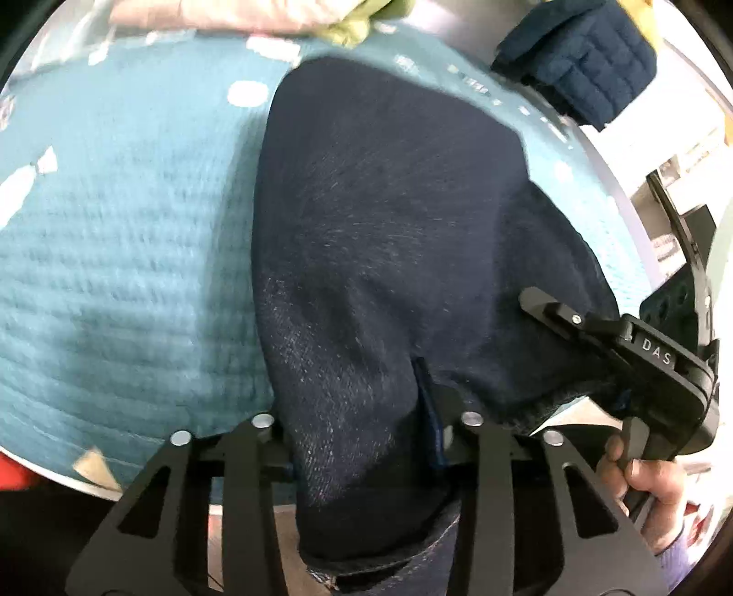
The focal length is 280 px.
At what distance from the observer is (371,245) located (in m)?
0.131

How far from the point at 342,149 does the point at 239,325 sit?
11.8cm

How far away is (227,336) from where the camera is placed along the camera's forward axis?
15.1cm

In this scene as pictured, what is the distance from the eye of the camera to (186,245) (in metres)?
0.159

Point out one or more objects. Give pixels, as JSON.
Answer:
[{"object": "teal bedspread", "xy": [119, 256]}]

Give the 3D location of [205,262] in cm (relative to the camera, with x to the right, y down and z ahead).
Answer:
(-10.4, -2.0, 16.1)

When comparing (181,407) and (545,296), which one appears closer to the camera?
(181,407)

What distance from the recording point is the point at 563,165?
59.0 centimetres

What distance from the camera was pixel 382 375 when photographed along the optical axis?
0.320ft

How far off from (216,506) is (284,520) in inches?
1.58

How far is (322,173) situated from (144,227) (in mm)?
136

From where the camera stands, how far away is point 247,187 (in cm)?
19.3

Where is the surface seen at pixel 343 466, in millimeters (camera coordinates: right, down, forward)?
(-7, 54, 76)

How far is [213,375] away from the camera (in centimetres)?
13.9

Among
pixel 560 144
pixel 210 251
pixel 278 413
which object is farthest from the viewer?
pixel 560 144

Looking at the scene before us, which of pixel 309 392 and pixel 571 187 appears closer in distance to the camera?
pixel 309 392

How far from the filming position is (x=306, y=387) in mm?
88

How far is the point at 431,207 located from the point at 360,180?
0.046m
